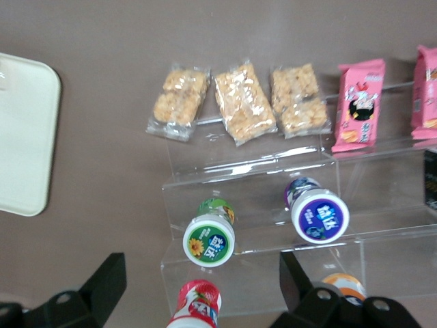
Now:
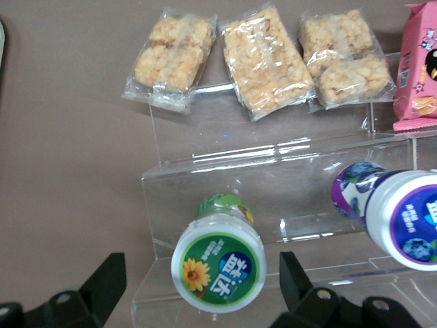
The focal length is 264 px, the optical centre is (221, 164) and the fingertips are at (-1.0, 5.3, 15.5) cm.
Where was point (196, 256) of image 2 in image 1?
[196, 237]
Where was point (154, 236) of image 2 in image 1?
[171, 223]
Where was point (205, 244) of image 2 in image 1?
[200, 230]
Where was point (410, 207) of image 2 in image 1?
[309, 210]
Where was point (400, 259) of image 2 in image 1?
[304, 237]
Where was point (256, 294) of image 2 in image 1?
[228, 257]
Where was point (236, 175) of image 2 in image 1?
[224, 185]
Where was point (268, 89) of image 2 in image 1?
[245, 124]
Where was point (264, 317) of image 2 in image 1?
[237, 270]
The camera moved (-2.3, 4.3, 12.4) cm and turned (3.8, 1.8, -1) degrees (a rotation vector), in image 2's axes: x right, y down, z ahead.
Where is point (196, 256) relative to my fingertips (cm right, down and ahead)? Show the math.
Same point in image 1: (196, 237)
Lens distortion: small, but the point shifts too little to triangulate reliably
Depth by eye ≈ 14.9 cm
Right of the camera = (x - centre x) * depth / focal length = (196 - 221) * 14.9 / 264 = -1.4 cm
Down from the camera = (y - centre y) * depth / focal length = (256 - 164) * 14.9 / 264 = 5.2 cm
Offset = (right, down, depth) - fingertips = (-1.4, 5.2, 14.9) - (-1.0, 5.3, 15.5) = (-0.4, -0.1, -0.6) cm
Between the fingers? yes
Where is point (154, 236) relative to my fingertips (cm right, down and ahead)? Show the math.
Same point in image 1: (171, 223)
Lens distortion: small
Without the rotation = (171, 223) rotated by (-3.8, -1.8, 1) degrees = (160, 241)
Shift in x = 160 - 154 = 6 px, too small to triangulate
Depth by eye ≈ 23.8 cm
Right of the camera = (x - centre x) * depth / focal length = (154 - 221) * 23.8 / 264 = -6.0 cm
Down from the camera = (y - centre y) * depth / focal length = (236 - 164) * 23.8 / 264 = 6.5 cm
Offset = (right, down, depth) - fingertips = (-6.0, 6.5, 23.8) - (-1.0, 5.3, 15.5) = (-5.0, 1.2, 8.3) cm
Between the fingers? no
